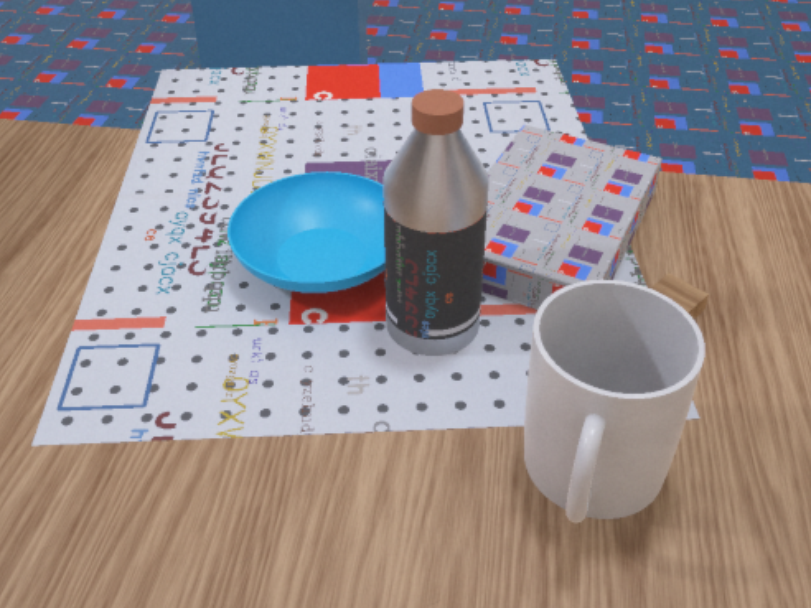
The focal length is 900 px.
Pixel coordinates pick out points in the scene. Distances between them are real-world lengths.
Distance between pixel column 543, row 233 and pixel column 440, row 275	123 mm
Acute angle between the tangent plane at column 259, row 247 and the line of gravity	58°
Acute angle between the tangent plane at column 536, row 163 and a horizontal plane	0°
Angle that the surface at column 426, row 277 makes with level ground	90°
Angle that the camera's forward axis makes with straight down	47°
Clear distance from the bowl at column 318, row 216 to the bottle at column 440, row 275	8 mm
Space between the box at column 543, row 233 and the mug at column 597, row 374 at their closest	69 mm
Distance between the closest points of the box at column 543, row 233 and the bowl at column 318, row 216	19 mm
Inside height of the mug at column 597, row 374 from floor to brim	95 mm
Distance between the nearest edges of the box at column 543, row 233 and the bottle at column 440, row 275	11 mm
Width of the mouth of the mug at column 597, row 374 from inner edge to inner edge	81 mm
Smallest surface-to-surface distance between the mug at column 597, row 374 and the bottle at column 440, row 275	71 mm
